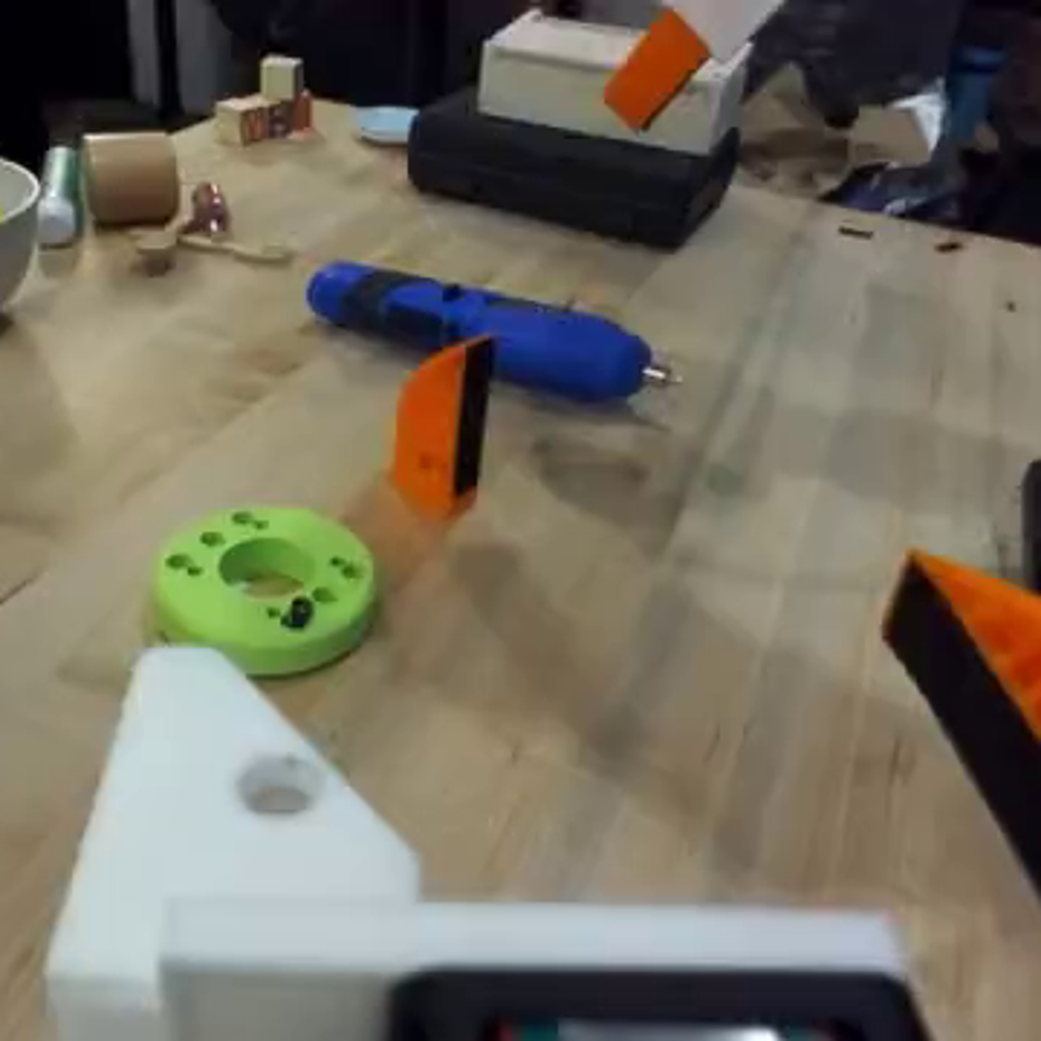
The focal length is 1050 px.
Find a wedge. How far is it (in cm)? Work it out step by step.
Pixel: (443, 426)
Opposite edges: (396, 420), (485, 433)
Apparent span = √((485 − 396)² + (433 − 420)²) = 90 px
Physical span ≈ 4.1 cm
Distance = focal length × physical span / apparent span = 1050 × 4.1 / 90 = 47.8 cm
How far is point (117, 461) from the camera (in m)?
0.509
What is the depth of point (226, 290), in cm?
67.5
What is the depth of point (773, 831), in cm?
35.7
